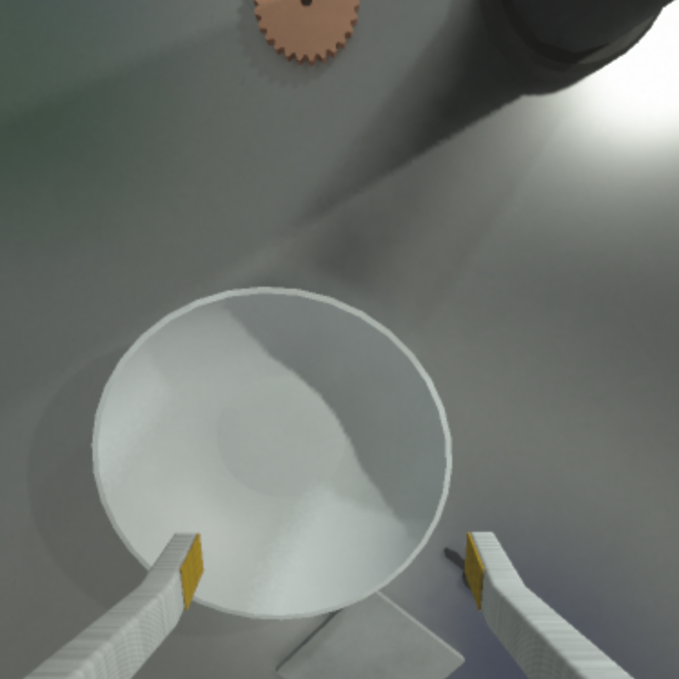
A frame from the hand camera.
### Relative to where the hand is now, is the bowl at pixel <275, 451> left or right? Answer in a sentence.
To center on the bowl at pixel <275, 451>, the arm must translate left.

### Does the tile at pixel <369, 663> sit on the left-hand side of the gripper in this picture?
no

### Which way is the gear at pixel <302, 22>, left or right of the gripper jaws? Tell me briefly.
The gear at pixel <302, 22> lies to the gripper's left.

### From this vantage point, how far off is the bowl at pixel <275, 451>? Answer in a sentence.
In camera coordinates, the bowl at pixel <275, 451> has a depth of 34.4 cm.

### On the wrist camera, does the arm need to shift up or down to be pointed dead at the gear at pixel <302, 22>? Answer in a sentence.
To line up on the gear at pixel <302, 22>, the camera view shows the gripper should go up.

